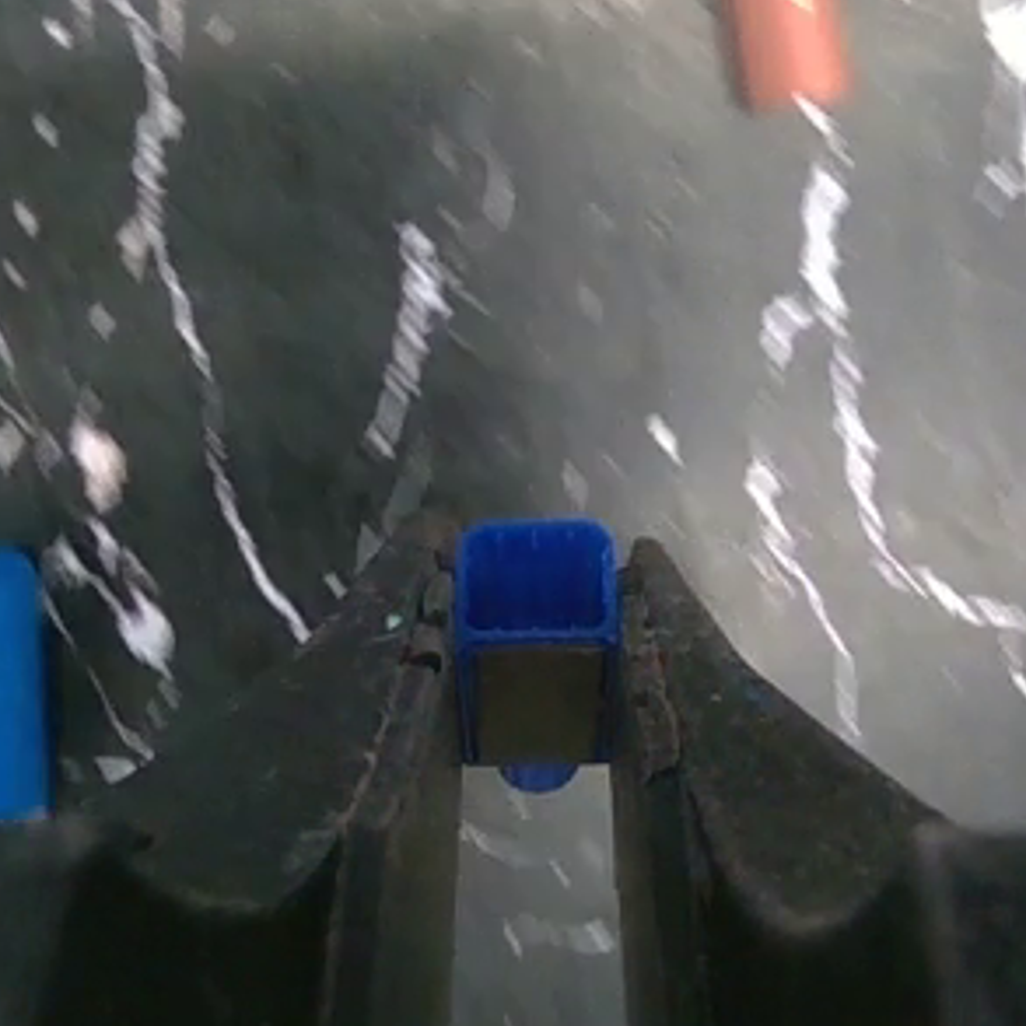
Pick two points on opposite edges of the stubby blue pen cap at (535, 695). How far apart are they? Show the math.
Actual size ≈ 2.4 cm
Opposite edges: (535, 523), (535, 789)
Size in the image = 789 − 523 = 266 px
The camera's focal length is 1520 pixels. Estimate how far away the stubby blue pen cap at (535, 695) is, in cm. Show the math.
Depth = focal length × actual size ÷ size in the image = 1520 × 2.4 ÷ 266 = 13.7 cm
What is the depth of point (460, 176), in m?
0.181
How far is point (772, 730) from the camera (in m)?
0.094
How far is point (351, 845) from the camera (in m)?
0.073
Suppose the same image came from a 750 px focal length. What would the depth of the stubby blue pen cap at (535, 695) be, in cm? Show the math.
Depth = focal length × actual size ÷ size in the image = 750 × 2.4 ÷ 266 = 6.8 cm
